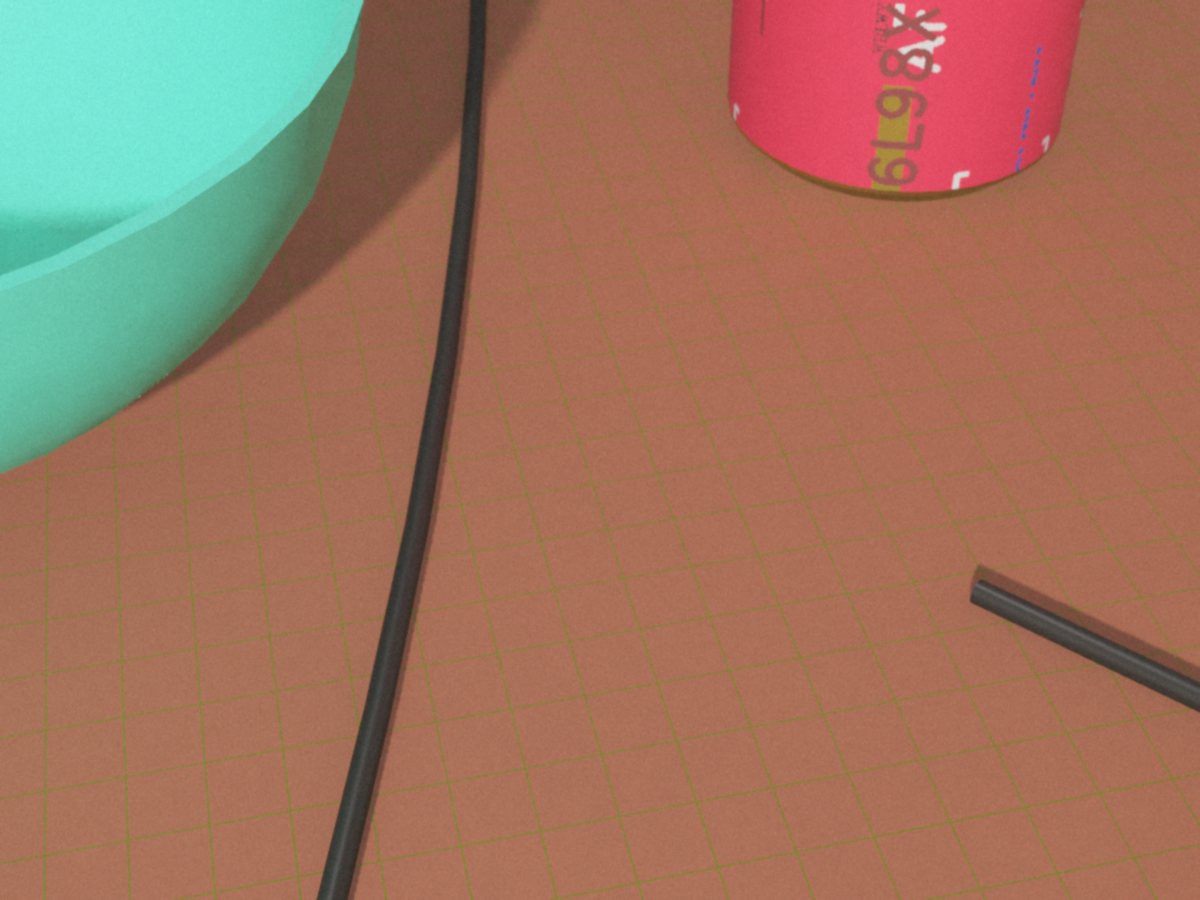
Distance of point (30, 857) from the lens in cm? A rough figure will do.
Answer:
about 23cm
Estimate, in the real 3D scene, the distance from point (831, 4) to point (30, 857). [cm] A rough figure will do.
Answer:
about 19cm
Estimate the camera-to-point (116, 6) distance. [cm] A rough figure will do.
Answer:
about 33cm
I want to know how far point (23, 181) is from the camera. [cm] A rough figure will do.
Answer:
about 33cm
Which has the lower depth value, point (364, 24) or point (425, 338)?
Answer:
point (425, 338)
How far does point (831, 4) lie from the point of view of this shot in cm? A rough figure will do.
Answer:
about 31cm
